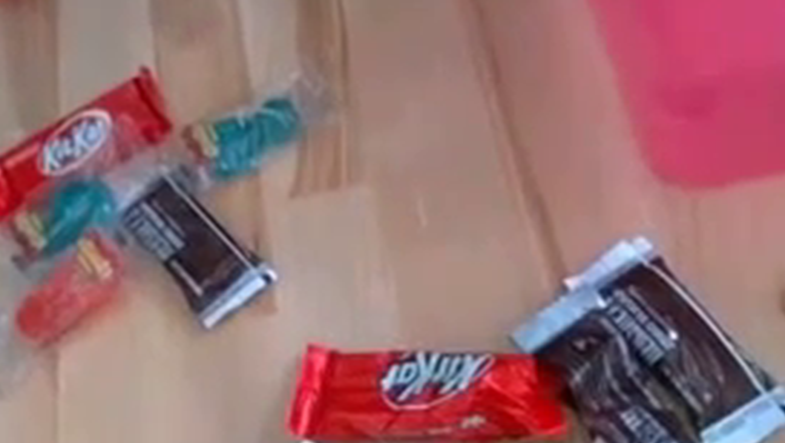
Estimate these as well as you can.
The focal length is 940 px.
How wide does the red candy seen at (x=375, y=395) measure?
A) 2.8 centimeters
B) 4.4 centimeters
C) 7.1 centimeters
A
